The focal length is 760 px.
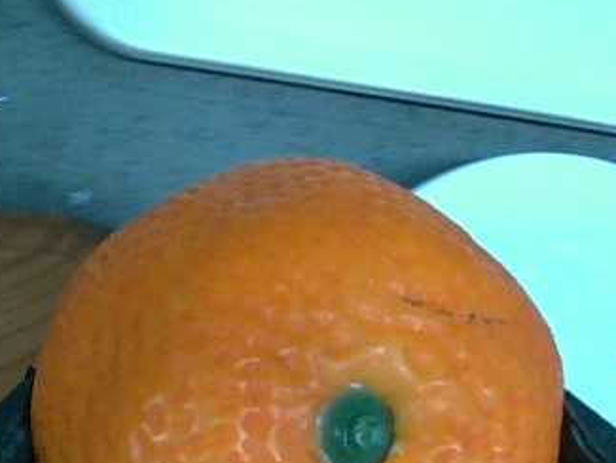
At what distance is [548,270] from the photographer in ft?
0.80

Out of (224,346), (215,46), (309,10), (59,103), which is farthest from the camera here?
(309,10)

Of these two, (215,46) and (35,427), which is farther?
(215,46)

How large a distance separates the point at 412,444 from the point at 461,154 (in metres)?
0.20

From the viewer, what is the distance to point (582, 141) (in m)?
0.30

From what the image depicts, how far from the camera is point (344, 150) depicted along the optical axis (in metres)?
0.25

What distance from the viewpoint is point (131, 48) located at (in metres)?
0.21

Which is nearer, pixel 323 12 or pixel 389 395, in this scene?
pixel 389 395

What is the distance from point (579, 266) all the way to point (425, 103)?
7.3cm

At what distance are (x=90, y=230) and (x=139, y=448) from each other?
0.14 meters

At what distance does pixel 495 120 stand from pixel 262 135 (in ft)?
0.30

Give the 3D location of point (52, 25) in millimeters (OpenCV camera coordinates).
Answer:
(-74, -60, 215)

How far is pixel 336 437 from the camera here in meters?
0.07

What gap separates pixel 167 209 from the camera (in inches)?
3.64

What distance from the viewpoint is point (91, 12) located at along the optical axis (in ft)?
0.70

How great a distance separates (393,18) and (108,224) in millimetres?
127

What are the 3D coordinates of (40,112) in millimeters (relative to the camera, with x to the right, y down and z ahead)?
(-75, -33, 206)

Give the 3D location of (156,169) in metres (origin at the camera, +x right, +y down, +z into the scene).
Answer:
(-0.044, -0.018, 0.217)

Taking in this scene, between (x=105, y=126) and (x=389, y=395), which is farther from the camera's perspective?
(x=105, y=126)

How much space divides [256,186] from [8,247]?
117mm

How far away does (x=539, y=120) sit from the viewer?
11.37 inches

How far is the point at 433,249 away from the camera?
86mm

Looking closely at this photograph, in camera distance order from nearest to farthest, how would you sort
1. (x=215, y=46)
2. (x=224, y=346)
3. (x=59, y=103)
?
1. (x=224, y=346)
2. (x=59, y=103)
3. (x=215, y=46)
